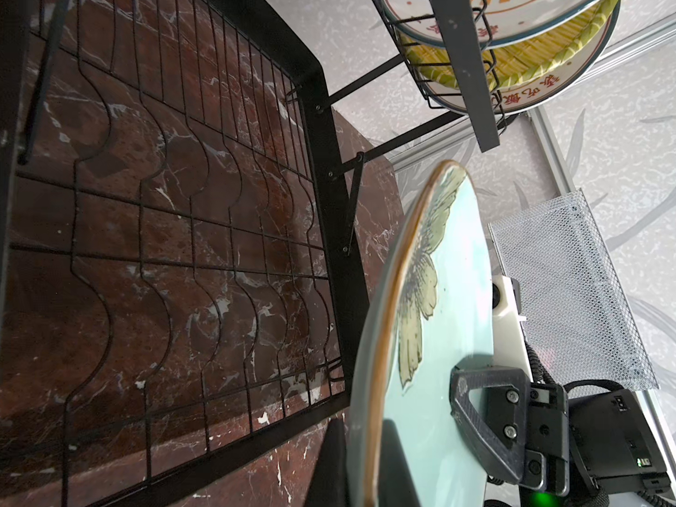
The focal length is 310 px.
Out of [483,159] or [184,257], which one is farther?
[483,159]

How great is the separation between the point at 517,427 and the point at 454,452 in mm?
60

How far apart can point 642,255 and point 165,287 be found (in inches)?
31.74

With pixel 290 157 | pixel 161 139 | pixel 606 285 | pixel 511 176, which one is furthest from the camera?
pixel 511 176

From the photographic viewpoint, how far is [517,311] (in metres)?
0.25

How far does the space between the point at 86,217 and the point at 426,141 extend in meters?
0.77

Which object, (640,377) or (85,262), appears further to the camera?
(640,377)

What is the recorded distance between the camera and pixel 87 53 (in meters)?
0.26

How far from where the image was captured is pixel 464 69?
0.628 ft

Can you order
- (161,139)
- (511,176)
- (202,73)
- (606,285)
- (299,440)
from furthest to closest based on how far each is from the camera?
1. (511,176)
2. (606,285)
3. (202,73)
4. (299,440)
5. (161,139)

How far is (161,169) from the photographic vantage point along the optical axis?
0.28m

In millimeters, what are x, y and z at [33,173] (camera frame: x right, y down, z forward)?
(-179, -44, 207)

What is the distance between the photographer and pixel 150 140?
10.91 inches

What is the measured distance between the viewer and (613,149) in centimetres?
60.9

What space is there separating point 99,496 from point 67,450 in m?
0.03

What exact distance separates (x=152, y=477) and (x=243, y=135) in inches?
12.11

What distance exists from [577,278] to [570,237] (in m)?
0.08

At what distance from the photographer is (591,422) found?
8.83 inches

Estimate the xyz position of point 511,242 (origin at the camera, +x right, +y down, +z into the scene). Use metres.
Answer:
(0.359, -0.021, 0.606)

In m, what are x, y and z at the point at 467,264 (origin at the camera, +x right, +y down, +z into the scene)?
(0.079, 0.007, 0.182)

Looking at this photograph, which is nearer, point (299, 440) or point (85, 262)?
point (85, 262)

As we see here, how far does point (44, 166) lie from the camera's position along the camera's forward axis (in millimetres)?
213

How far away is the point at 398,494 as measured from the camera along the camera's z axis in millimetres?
59
